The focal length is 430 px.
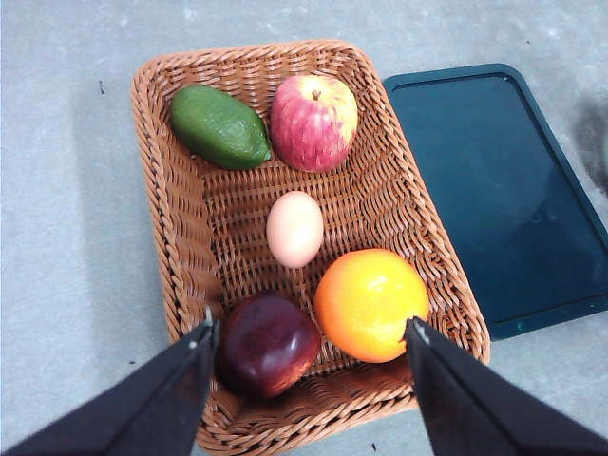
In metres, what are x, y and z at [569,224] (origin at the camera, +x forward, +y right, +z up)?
(0.403, 0.235, 0.002)

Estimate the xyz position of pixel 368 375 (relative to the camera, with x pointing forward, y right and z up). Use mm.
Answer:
(298, 36, -102)

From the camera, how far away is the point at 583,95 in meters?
0.480

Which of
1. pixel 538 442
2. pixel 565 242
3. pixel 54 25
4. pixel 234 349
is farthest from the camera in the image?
pixel 54 25

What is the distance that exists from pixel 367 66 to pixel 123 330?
0.938 ft

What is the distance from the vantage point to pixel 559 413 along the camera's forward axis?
0.255 ft

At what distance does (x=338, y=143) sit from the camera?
0.336m

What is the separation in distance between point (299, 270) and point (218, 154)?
0.365ft

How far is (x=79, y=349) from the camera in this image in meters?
0.309

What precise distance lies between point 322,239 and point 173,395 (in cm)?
24.1

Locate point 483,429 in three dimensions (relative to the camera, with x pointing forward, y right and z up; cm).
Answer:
(8.0, 3.1, -3.7)

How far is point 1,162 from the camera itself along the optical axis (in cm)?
35.8

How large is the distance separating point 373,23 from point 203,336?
461 millimetres

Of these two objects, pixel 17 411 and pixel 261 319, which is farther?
pixel 17 411

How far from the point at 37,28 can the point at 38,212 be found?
0.201 meters

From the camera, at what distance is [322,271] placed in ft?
1.144

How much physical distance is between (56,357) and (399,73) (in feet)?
1.318

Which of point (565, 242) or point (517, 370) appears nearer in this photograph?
point (517, 370)

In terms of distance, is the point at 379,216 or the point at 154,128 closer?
the point at 154,128

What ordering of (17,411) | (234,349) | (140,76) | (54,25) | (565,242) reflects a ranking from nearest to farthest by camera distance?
(234,349) < (17,411) < (140,76) < (565,242) < (54,25)

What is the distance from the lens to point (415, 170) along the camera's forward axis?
335 mm

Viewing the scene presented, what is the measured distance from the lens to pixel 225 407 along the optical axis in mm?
261

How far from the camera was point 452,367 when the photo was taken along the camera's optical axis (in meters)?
0.095
